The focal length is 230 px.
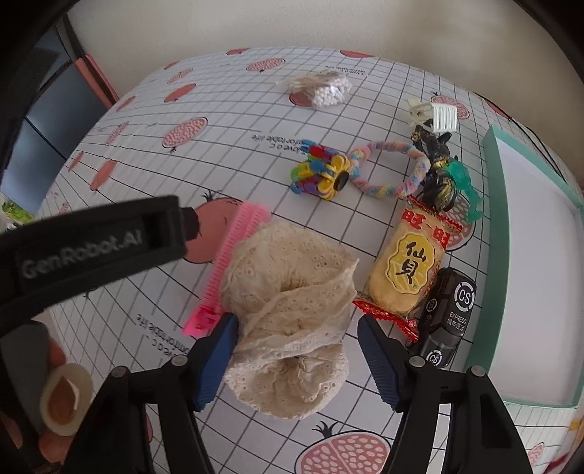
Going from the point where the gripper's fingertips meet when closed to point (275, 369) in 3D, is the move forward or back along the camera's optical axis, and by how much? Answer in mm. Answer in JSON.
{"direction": "back", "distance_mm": 20}

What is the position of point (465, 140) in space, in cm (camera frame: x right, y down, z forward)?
(20.9, -14.2, 18.6)

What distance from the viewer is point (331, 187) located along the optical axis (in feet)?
0.523

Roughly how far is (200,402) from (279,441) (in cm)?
10.3

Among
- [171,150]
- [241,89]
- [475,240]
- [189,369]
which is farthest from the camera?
[241,89]

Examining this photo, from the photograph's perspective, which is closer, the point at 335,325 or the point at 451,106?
the point at 335,325

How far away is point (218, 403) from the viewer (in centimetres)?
13.6

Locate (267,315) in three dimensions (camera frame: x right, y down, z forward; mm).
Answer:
(-12, 27, 103)

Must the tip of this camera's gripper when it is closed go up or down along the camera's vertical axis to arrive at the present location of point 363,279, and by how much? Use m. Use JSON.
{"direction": "up", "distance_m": 0.021}

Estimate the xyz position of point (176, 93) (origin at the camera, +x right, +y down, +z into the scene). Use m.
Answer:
(-0.237, -0.331, 0.319)

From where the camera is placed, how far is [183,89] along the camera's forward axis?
31.9cm

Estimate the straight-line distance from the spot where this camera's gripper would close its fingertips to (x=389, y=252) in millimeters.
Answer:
71

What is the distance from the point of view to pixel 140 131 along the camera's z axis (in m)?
0.290

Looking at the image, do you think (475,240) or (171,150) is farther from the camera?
(171,150)

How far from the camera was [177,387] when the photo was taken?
5.9 cm

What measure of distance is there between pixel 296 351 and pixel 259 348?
0.67 inches

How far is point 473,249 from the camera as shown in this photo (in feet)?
0.482

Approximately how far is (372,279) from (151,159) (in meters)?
0.307

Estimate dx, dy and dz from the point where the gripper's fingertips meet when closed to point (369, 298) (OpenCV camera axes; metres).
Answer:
(0.050, -0.009, 0.015)

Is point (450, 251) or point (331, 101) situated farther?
point (331, 101)

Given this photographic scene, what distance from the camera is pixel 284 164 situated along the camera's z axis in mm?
199

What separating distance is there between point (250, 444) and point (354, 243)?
17.3cm

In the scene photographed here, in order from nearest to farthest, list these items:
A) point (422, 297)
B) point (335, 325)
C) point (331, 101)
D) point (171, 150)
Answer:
1. point (335, 325)
2. point (422, 297)
3. point (331, 101)
4. point (171, 150)

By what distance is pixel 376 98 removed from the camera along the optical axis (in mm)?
223

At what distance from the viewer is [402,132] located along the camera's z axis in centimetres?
19.7

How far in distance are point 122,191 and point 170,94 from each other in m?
0.266

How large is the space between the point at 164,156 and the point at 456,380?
1.130 feet
